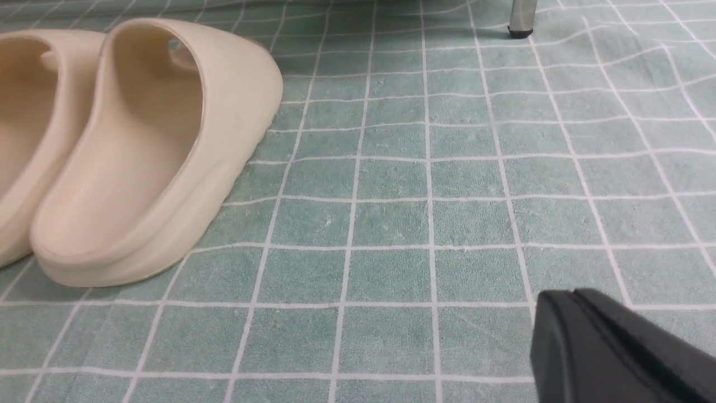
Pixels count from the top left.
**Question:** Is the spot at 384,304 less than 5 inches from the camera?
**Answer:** No.

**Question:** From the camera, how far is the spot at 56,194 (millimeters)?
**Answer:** 301

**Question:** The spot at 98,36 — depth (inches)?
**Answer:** 15.0

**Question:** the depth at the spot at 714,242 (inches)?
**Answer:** 10.8

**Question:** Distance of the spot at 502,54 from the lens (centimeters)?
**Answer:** 44.1

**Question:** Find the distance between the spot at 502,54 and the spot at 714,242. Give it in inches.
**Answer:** 9.3

